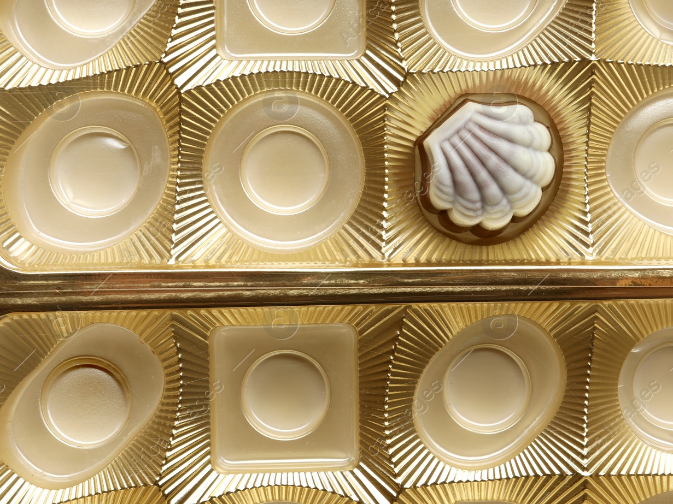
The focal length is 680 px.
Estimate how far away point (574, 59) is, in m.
0.140
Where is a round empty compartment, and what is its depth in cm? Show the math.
Position in the image: (87, 172)
Endpoints: (18, 230), (157, 113)
Apparent span = √((157 − 18)² + (230 − 113)²) = 182 px
Actual span ≈ 3.7 cm
Depth = focal length × actual span ÷ apparent span = 680 × 3.7 ÷ 182 = 13.8 cm
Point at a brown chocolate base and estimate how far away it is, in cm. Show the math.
Position in the image: (478, 230)
Endpoints: (439, 230), (543, 109)
Apparent span = √((543 − 439)² + (230 − 109)²) = 160 px
Actual span ≈ 3.2 cm
Depth = focal length × actual span ÷ apparent span = 680 × 3.2 ÷ 160 = 13.6 cm
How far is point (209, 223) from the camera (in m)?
0.139
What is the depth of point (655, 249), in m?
0.139
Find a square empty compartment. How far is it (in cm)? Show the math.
Position in the image: (284, 399)
Endpoints: (212, 416), (357, 380)
Apparent span = √((357 − 212)² + (416 − 380)²) = 149 px
Actual span ≈ 3.1 cm
Depth = focal length × actual span ÷ apparent span = 680 × 3.1 ÷ 149 = 14.1 cm
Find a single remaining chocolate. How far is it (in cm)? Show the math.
Position in the image: (489, 167)
Endpoints: (438, 228), (539, 106)
Apparent span = √((539 − 438)² + (228 − 106)²) = 158 px
Actual span ≈ 3.1 cm
Depth = focal length × actual span ÷ apparent span = 680 × 3.1 ÷ 158 = 13.3 cm
